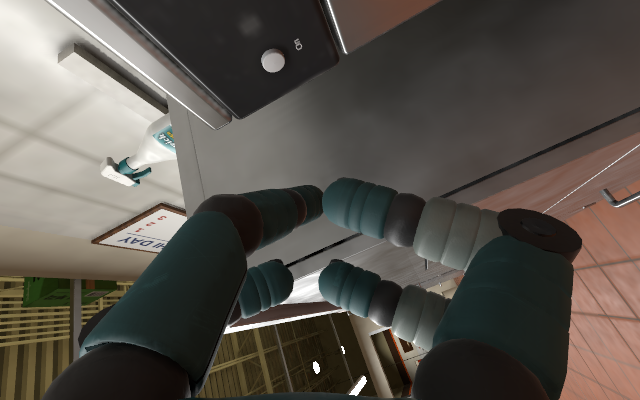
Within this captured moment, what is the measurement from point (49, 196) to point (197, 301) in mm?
1359

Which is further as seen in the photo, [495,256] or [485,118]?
[485,118]

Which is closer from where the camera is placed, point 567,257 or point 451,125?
point 567,257

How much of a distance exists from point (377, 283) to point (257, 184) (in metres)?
0.29

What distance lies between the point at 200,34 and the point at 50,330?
19.207 ft

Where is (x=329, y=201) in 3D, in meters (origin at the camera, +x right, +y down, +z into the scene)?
(0.003, 0.000, 0.089)

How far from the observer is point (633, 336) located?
1094 millimetres

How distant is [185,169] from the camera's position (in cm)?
42.2

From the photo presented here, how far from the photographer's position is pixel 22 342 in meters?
3.69

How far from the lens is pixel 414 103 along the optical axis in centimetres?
33.3

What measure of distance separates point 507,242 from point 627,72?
34.2 centimetres

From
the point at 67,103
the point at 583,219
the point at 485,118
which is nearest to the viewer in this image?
the point at 485,118

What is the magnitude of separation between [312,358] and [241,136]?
38.554ft

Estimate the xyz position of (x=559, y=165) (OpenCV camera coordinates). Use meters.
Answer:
(0.221, -0.032, 0.271)

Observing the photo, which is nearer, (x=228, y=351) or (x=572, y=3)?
(x=572, y=3)

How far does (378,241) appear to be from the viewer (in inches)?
12.02

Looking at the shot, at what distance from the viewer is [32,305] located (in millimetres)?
1766

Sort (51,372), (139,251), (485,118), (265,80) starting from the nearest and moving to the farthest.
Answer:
(265,80)
(485,118)
(139,251)
(51,372)

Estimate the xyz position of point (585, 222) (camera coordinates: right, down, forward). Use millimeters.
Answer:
(956, 81, 1054)

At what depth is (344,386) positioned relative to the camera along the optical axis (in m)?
11.97

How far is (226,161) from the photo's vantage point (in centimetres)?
40.1

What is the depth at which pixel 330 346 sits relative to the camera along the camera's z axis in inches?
496.11

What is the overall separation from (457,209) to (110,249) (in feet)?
6.05
